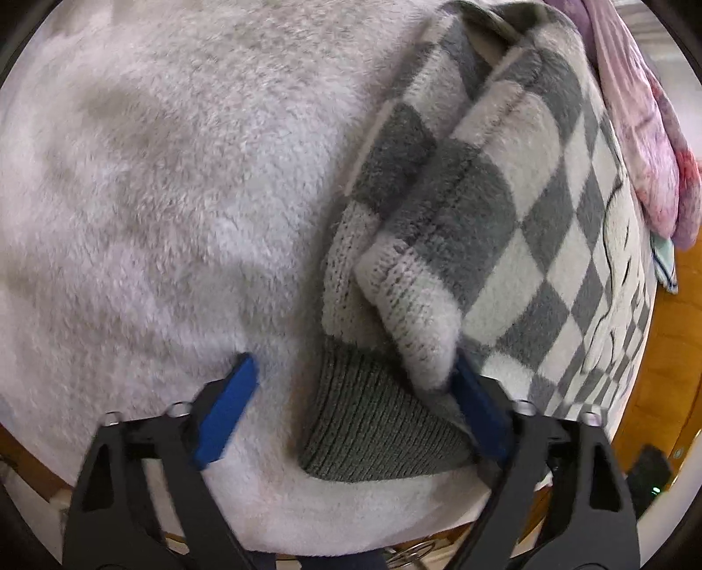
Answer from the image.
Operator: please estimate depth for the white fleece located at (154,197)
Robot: 10.7 centimetres
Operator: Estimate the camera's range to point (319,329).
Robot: 14.6 centimetres
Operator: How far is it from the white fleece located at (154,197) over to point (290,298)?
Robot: 9.3 centimetres
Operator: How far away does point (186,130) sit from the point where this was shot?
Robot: 10.7 centimetres
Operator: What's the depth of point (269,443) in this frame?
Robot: 14.1 centimetres
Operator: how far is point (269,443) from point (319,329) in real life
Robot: 8.2 centimetres
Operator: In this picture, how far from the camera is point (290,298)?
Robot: 13.9 centimetres
